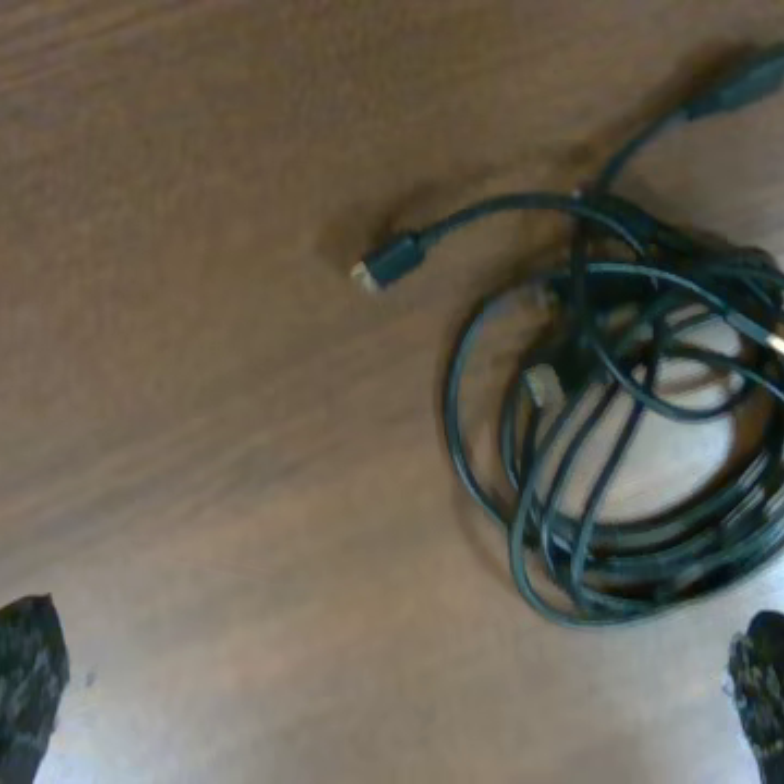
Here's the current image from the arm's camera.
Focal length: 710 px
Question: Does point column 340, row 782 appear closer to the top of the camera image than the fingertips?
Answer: no

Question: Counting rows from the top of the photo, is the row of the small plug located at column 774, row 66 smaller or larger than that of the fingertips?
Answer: smaller

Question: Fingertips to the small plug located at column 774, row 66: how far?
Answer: 27.4 cm

